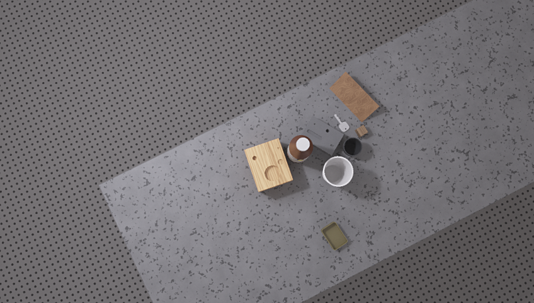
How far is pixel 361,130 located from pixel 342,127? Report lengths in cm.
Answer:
~5.3 cm
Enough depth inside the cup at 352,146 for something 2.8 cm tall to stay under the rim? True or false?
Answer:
True
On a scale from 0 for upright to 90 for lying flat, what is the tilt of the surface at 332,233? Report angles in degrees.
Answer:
~90 degrees
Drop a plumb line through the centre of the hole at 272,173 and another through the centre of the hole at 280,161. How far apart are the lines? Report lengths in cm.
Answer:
~3.6 cm
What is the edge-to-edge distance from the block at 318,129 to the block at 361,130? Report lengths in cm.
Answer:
~3.6 cm
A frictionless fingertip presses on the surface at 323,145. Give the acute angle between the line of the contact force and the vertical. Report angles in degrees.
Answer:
~1 degree
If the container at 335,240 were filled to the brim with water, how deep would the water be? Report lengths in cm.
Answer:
~1.4 cm
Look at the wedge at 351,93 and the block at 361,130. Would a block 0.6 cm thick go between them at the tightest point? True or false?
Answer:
True
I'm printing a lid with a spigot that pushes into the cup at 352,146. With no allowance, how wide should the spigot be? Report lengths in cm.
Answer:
~4.5 cm
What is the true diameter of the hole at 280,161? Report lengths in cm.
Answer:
~1.4 cm
